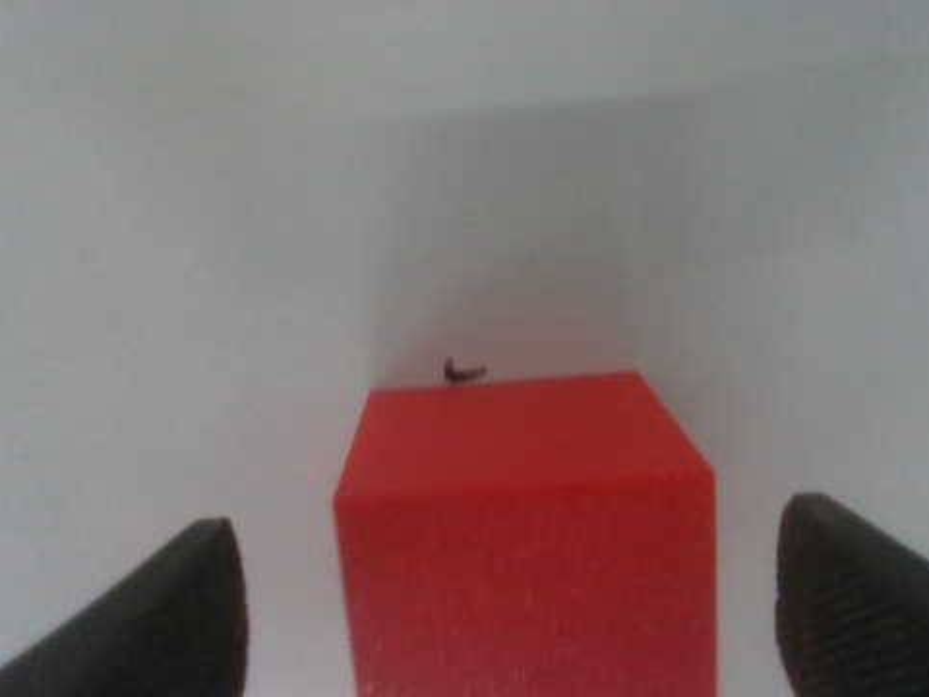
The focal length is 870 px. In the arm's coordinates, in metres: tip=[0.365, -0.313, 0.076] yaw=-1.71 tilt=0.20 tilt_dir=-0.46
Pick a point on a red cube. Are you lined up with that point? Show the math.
Red cube: pixel (525, 533)
Going straight down, the gripper lands at: (530, 563)
Error right in the image ≈ -0.001 m
Error up in the image ≈ 0.007 m
Image right, in the arm's axes = (cos(yaw), sin(yaw)) = (cos(-1.71), sin(-1.71)) = (-0.139, -0.990)
Image up, in the arm's axes = (-sin(yaw), cos(yaw)) = (0.990, -0.139)
Move = error right × image right + error up × image up = -0.001 × (-0.139, -0.990) + 0.007 × (0.990, -0.139) = (0.007, 0.000) m
Goal = tip + move = (0.365, -0.313) + (0.007, 0.000) = (0.372, -0.313) m
Length of the move = √(0.007² + 0.000²) = 0.007 m
Lined up (within 0.02 m)? 0.007 < 0.02, so yes
